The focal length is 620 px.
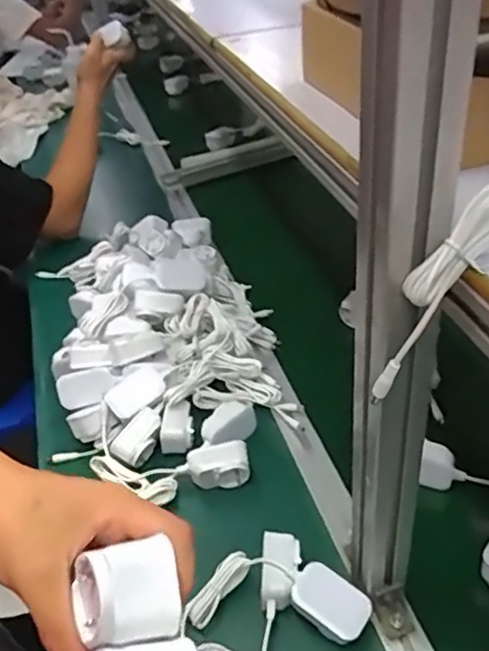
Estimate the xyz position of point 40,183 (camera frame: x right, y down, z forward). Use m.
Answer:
(-0.370, -0.258, 1.144)

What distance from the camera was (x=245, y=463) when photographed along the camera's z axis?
69.0 cm

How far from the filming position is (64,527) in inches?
11.87

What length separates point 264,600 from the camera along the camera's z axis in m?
0.580

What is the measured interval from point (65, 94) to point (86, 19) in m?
0.919

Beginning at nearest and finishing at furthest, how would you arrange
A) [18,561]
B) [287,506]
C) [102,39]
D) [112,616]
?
[112,616], [18,561], [287,506], [102,39]

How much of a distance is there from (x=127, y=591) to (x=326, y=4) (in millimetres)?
469

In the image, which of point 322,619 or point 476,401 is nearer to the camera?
point 322,619

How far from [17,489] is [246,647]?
1.135 feet

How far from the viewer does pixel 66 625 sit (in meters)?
0.280

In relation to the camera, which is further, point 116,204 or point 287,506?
point 116,204

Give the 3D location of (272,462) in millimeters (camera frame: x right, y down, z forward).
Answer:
(33, 161, 721)

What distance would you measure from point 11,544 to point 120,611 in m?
0.067

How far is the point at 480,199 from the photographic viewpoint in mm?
323

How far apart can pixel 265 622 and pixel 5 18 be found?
2366mm

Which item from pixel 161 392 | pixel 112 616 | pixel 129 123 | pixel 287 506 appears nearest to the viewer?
pixel 112 616

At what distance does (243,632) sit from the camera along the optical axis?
1.880 feet

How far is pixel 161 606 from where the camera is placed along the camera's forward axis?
0.270 metres

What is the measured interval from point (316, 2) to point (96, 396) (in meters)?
0.504

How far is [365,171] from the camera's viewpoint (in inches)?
13.38

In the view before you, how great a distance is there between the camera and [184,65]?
1883 mm

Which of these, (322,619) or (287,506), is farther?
(287,506)

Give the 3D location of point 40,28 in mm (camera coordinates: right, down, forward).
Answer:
(-770, -1125, 2397)
